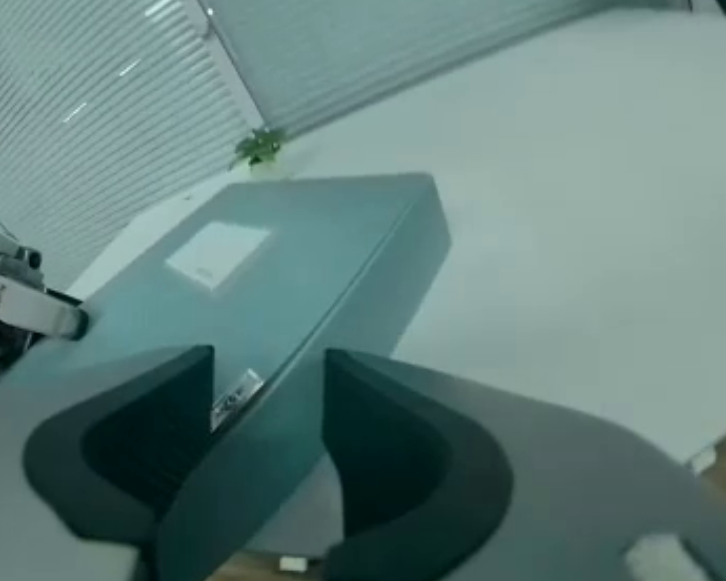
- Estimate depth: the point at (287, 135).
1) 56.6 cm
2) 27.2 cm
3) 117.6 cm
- 1)
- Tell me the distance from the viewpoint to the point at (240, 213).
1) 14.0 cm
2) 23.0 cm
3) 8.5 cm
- 2)
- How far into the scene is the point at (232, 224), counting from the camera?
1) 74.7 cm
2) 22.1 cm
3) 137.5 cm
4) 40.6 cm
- 2)
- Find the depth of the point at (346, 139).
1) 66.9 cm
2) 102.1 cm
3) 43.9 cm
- 3)
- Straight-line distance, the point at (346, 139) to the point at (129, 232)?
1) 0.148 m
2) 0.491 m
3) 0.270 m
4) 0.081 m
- 2)
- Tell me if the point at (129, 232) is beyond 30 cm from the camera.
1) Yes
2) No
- 1)
